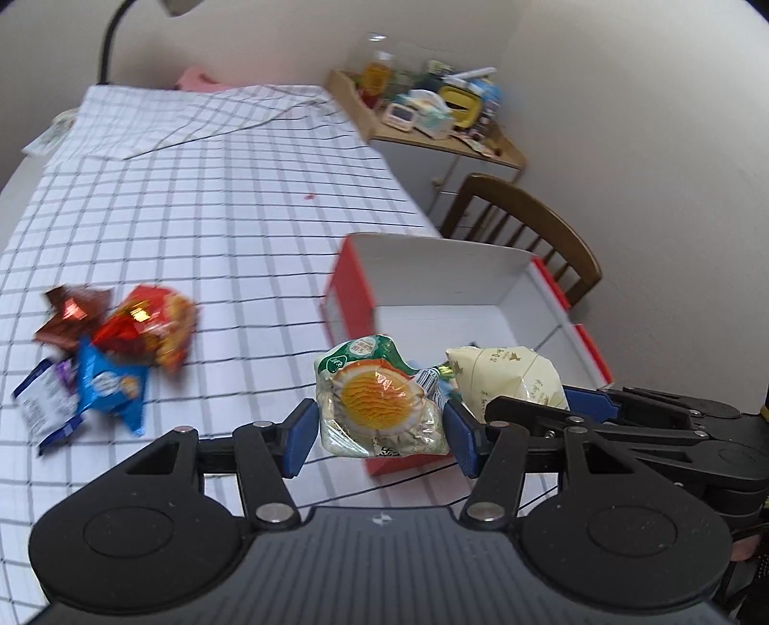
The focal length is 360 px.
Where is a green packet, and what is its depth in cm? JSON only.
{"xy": [380, 406], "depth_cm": 13.7}
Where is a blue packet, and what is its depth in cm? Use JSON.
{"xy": [108, 387], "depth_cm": 22.6}
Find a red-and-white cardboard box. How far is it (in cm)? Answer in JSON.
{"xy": [431, 293], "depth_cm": 47.1}
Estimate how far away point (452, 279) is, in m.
0.461
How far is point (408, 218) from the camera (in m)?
0.622
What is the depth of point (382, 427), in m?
0.136
